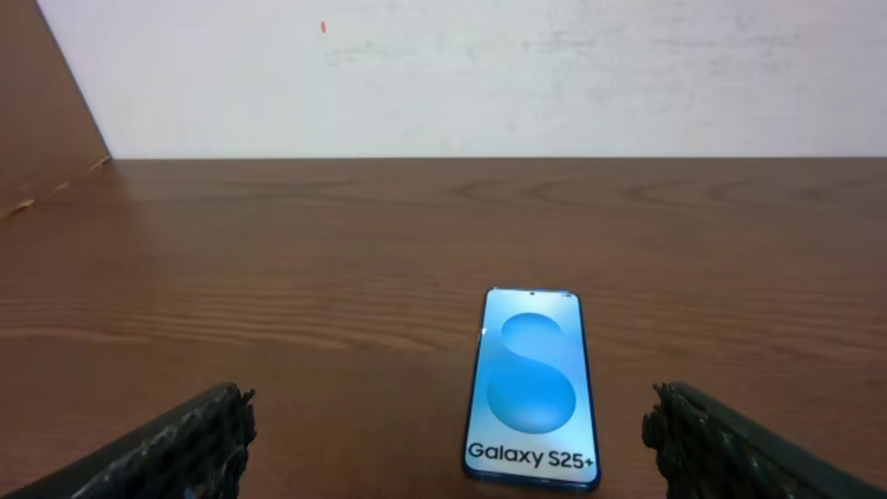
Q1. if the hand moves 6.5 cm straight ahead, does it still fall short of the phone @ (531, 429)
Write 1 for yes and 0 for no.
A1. 1

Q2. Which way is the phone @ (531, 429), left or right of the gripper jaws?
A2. right

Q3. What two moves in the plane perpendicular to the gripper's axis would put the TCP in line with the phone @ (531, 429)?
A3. 4.9 cm to the right, 13.5 cm down

